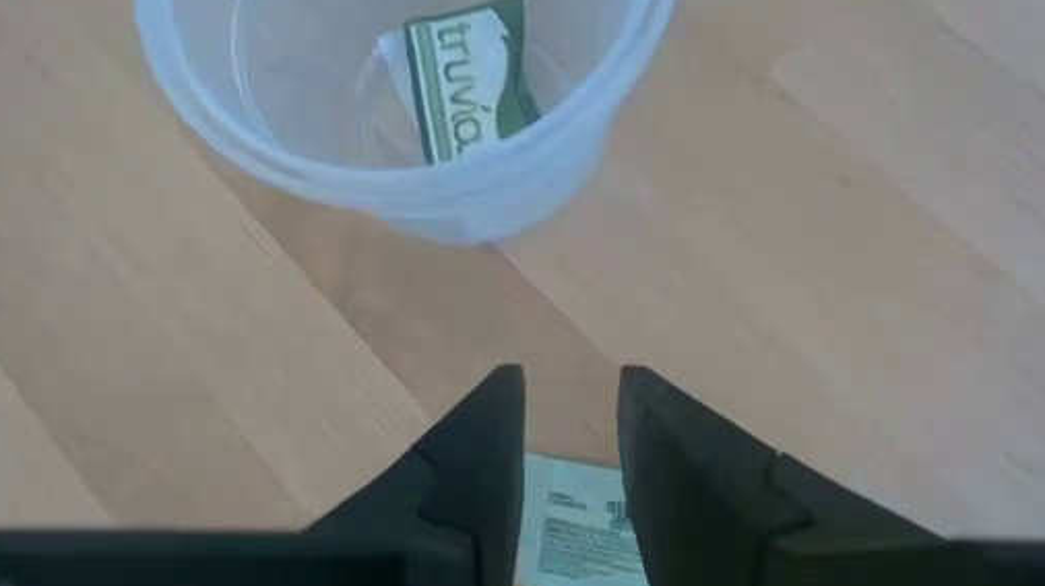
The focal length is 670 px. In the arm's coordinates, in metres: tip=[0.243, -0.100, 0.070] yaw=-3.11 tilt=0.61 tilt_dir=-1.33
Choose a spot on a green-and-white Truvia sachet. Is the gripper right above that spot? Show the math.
Green-and-white Truvia sachet: pixel (473, 100)
Spot straight below the gripper: (578, 426)
Gap right in the image ≈ -0.029 m
Gap up in the image ≈ 0.098 m
Image right, in the arm's axes = (cos(yaw), sin(yaw)) = (cos(-3.11), sin(-3.11)) = (-1.000, -0.032)
Image up, in the arm's axes = (-sin(yaw), cos(yaw)) = (0.032, -1.000)
Move = gap right × image right + gap up × image up = -0.029 × (-1.000, -0.032) + 0.098 × (0.032, -1.000) = (0.032, -0.097) m
Target = tip + move = (0.243, -0.100) + (0.032, -0.097) = (0.275, -0.197) m
Length of the move = √(0.032² + (-0.097)²) = 0.102 m
Lined up (within 0.02 m)? 0.102 ≥ 0.02, so no
